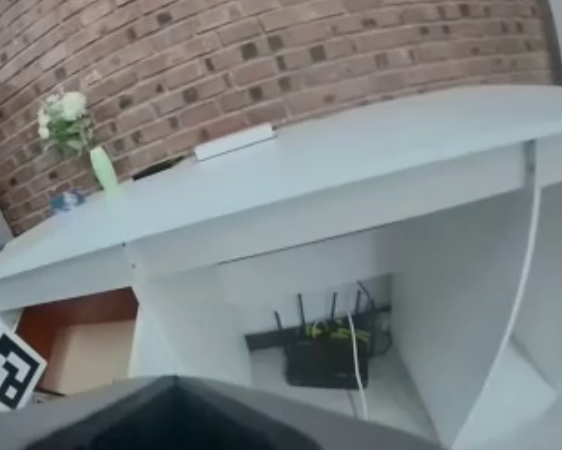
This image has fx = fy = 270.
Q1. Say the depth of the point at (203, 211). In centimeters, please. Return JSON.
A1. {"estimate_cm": 21.3}

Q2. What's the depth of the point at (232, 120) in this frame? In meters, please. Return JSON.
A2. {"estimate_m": 0.747}

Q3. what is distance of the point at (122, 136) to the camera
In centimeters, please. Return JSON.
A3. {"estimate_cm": 70.0}

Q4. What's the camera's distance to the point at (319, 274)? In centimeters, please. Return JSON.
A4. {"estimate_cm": 81.3}

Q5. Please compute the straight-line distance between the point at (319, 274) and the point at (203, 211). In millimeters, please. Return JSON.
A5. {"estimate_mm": 644}

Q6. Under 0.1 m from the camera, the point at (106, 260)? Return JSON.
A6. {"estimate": false}

